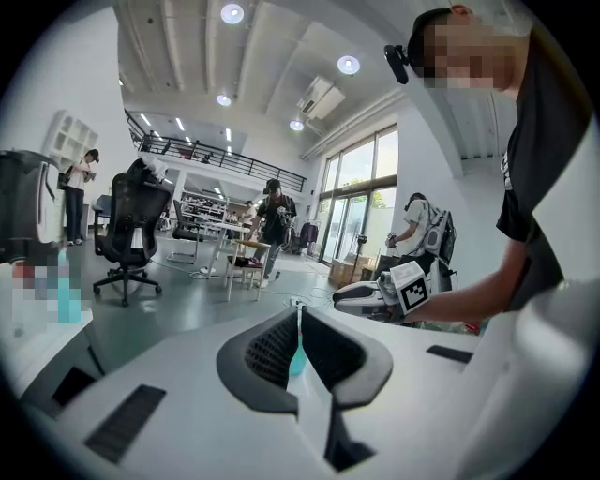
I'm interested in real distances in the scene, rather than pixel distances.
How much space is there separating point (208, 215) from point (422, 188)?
23.365 feet

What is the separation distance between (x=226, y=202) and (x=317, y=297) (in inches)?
218.00

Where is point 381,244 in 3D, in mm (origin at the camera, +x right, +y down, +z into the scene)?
(2024, 138, 3250)

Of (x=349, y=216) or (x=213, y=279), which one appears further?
(x=349, y=216)

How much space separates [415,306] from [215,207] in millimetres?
6720

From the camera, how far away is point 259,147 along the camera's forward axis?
560.4 centimetres

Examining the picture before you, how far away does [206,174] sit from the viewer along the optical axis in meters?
4.87

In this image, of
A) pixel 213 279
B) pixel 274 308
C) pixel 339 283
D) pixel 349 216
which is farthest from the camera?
pixel 349 216

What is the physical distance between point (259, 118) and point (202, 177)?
368.5 cm

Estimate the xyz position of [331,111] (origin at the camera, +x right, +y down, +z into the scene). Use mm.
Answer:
(1153, -4693, 4090)

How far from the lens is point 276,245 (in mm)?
2013

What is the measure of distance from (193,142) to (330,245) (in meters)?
7.23

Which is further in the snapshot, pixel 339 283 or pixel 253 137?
pixel 253 137

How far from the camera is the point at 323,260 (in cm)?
516.9

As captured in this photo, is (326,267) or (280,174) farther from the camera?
(280,174)

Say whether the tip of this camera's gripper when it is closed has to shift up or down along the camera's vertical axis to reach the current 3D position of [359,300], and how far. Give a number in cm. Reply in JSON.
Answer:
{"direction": "down", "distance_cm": 7.5}

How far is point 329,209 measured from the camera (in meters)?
5.31

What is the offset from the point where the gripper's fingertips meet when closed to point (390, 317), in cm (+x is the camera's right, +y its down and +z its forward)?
(18.0, 11.0, 13.2)

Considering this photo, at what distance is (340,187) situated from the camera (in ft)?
16.45

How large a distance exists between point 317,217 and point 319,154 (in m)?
3.00

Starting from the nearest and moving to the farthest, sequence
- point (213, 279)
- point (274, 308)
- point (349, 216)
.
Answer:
point (274, 308)
point (213, 279)
point (349, 216)

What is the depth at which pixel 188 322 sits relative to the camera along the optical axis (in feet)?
2.96

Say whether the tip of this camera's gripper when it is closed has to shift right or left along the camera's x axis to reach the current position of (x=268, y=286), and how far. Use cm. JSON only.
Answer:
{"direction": "left", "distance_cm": 50.5}

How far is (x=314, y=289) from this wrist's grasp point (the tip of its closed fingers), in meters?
2.53

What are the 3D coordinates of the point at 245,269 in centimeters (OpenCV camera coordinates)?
(-60.4, 34.1, 148.4)

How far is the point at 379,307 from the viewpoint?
250 mm

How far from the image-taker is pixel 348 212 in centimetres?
448.9
